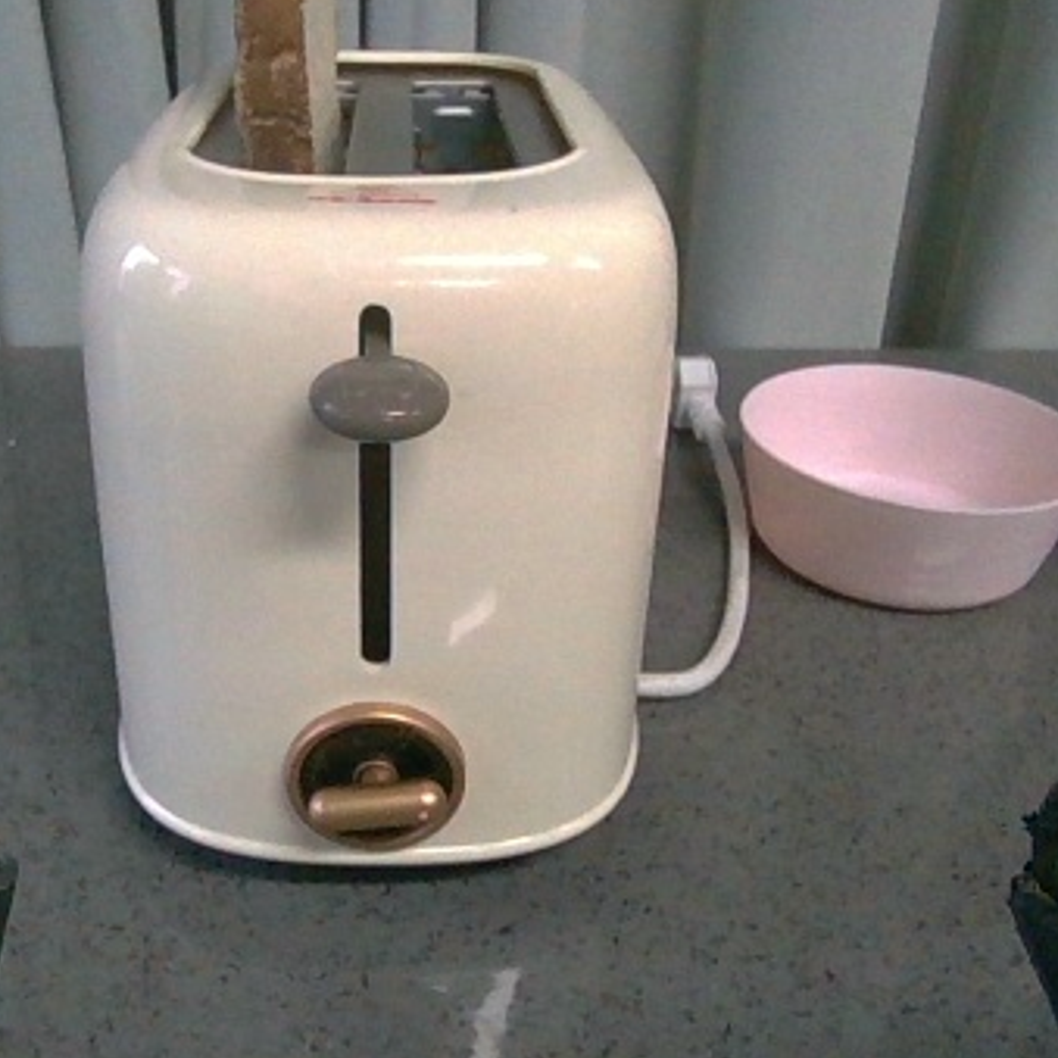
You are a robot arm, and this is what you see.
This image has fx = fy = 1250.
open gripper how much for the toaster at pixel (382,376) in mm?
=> 116
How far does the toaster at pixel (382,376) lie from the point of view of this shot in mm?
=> 212
